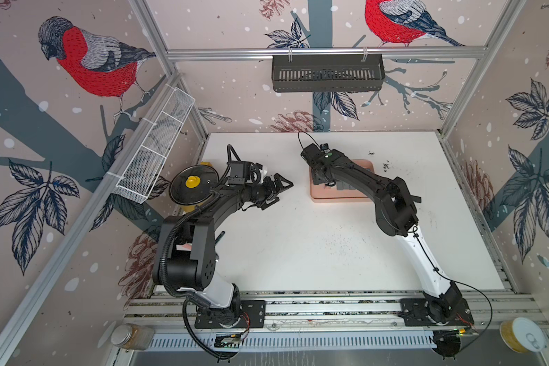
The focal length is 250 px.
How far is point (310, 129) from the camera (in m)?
1.257
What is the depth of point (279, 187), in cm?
80.4
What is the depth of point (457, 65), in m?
1.002
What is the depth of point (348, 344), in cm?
70.6
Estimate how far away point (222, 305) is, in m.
0.620
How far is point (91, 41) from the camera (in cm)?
66.3
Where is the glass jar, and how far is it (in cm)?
(135, 336), 65.4 cm
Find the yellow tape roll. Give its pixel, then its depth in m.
(520, 335), 0.670 m
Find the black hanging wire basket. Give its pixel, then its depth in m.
(300, 75), 1.076 m
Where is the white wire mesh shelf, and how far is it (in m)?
(138, 180), 0.801 m
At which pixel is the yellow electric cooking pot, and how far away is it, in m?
(191, 186), 0.884 m
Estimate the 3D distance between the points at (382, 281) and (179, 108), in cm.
104.7
